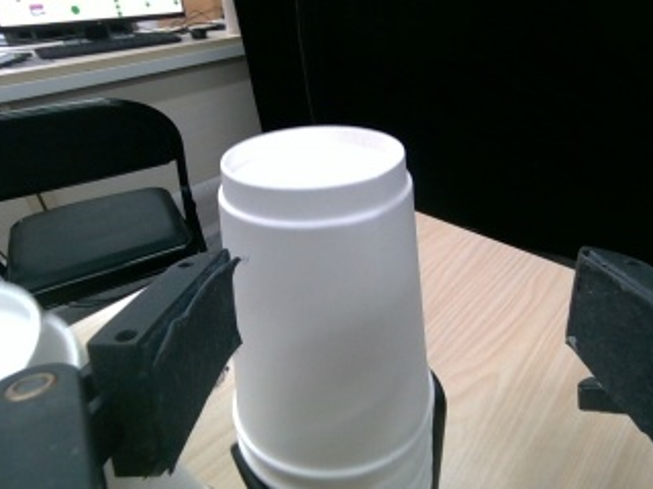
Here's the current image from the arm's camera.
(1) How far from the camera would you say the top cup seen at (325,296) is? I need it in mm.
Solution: Approx. 135 mm.
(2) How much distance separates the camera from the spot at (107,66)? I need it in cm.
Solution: Approx. 139.2 cm.
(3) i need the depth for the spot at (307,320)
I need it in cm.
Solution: Approx. 13.9 cm.
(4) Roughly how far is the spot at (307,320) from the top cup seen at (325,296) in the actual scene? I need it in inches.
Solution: Approx. 0.4 in.
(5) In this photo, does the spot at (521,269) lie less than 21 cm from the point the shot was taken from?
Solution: No.
